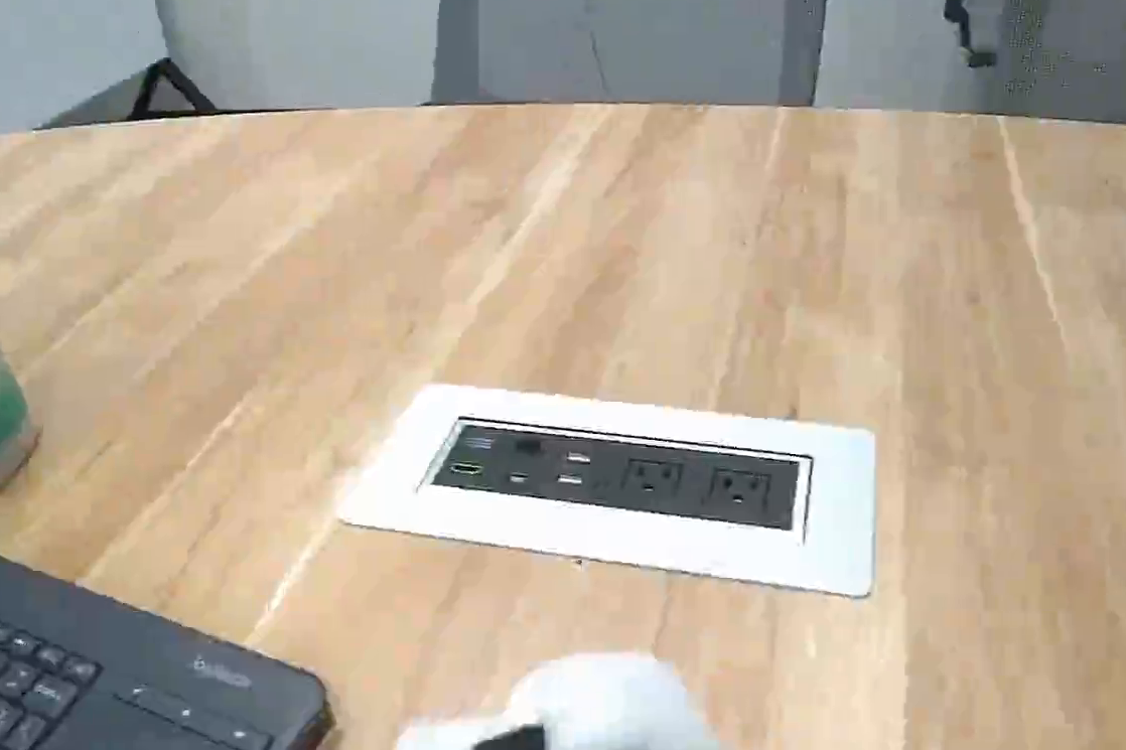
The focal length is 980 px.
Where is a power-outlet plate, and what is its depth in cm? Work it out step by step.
Location: (696, 483)
Opposite edges: (448, 451), (797, 494)
Size in the image = sqrt((797 - 448)^2 + (494 - 451)^2) = 352 px
Actual size ≈ 17.8 cm
Depth = focal length * actual size / size in the image = 980 * 17.8 / 352 = 49.6 cm
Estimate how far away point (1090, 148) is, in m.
0.78
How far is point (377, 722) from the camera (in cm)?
37.8
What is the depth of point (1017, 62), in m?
0.85
